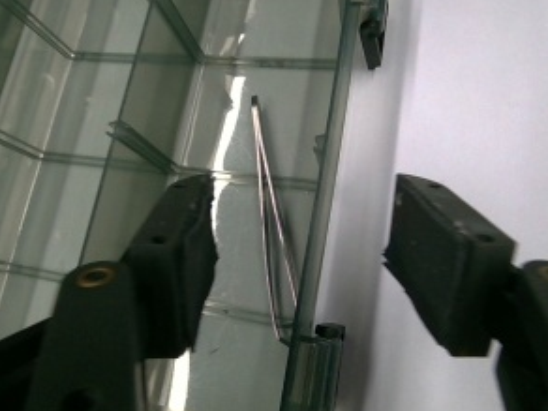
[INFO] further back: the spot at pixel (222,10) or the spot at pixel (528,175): spot at pixel (222,10)
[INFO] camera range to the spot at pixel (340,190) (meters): 0.146
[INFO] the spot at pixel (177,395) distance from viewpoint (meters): 0.140
